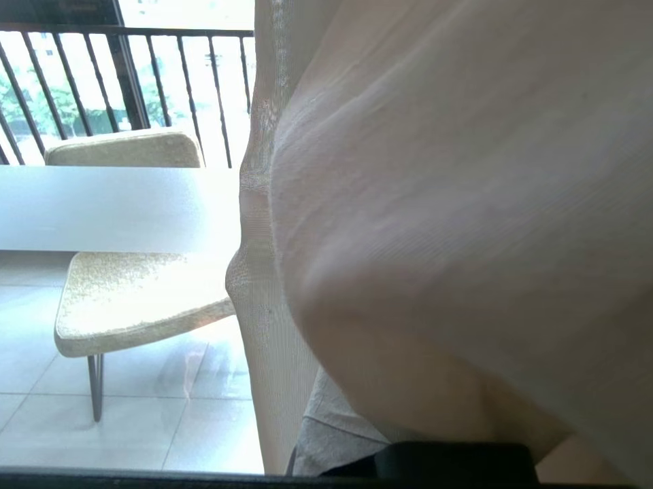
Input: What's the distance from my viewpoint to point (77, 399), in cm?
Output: 163.8 cm
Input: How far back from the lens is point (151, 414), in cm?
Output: 157.5 cm
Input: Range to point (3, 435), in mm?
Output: 1540 mm
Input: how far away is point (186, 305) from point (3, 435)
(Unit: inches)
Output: 30.7 in
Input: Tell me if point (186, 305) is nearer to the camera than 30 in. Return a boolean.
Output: false
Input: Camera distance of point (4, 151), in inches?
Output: 84.1 in
